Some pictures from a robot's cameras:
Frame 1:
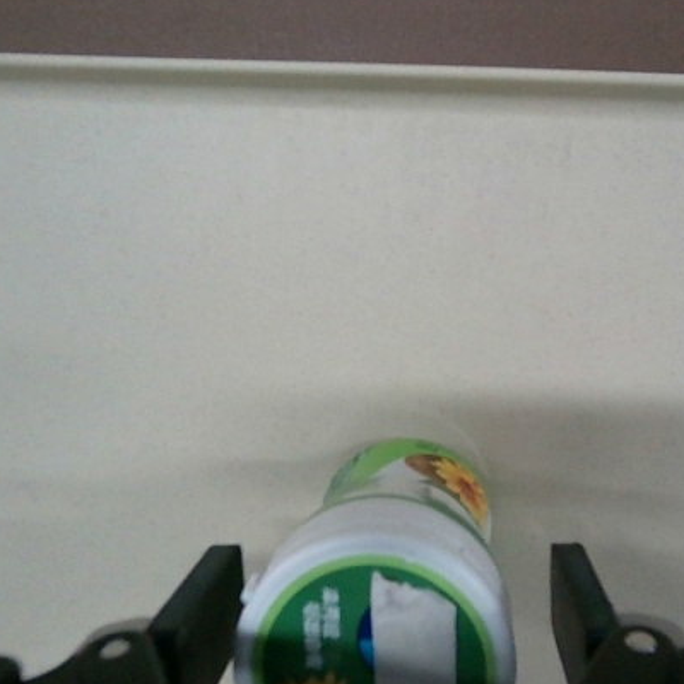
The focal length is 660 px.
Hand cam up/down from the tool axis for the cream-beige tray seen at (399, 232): up
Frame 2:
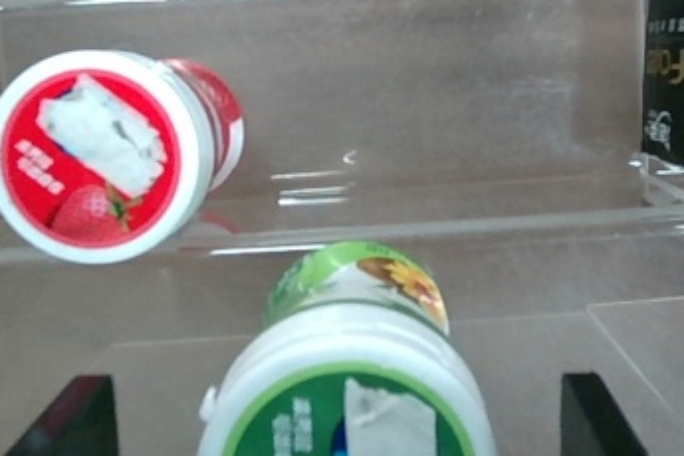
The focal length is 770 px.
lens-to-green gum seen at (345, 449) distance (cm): 13
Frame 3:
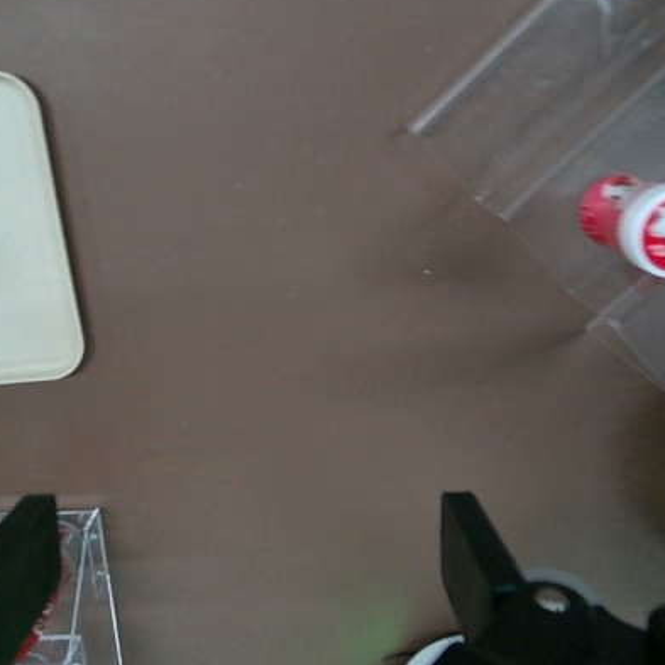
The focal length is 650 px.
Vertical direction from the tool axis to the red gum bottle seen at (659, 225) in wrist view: up
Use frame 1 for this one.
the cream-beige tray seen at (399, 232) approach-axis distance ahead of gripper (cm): 6
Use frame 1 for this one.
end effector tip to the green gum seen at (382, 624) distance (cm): 3
